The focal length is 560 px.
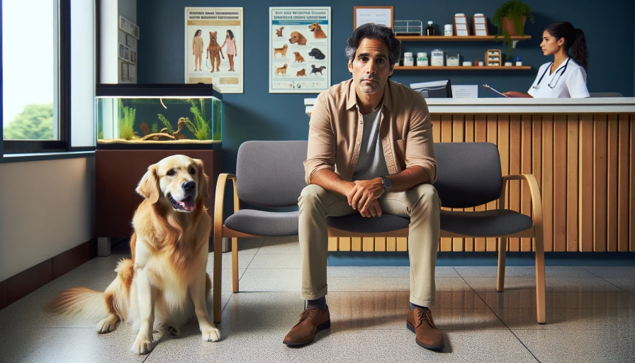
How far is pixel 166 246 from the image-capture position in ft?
6.97

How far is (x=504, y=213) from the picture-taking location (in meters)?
2.54

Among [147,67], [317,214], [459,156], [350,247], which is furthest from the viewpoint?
[147,67]

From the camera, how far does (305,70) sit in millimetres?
5254

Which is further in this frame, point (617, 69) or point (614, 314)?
point (617, 69)

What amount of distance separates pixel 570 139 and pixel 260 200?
200cm

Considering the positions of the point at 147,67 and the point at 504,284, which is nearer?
the point at 504,284

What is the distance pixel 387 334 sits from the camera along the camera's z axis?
7.45 ft

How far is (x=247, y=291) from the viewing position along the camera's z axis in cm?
300

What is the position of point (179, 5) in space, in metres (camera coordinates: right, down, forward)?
(-1.29, -1.65, 5.21)

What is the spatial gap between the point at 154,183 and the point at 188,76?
3300 millimetres

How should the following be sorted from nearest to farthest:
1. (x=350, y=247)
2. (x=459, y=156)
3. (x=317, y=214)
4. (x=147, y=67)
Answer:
(x=317, y=214), (x=459, y=156), (x=350, y=247), (x=147, y=67)

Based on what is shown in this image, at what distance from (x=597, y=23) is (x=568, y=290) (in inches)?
130

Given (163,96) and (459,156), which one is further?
(163,96)

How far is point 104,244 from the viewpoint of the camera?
405cm

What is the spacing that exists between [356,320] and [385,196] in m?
0.57

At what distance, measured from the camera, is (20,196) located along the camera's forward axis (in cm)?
290

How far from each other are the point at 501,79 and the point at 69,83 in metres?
3.76

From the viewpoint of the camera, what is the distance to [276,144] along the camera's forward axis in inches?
115

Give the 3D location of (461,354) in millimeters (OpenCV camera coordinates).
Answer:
(526, 635, 2035)

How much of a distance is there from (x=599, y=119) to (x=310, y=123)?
202 centimetres

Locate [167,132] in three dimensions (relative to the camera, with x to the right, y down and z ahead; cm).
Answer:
(-113, -37, 420)

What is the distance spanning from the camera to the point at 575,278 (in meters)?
3.30
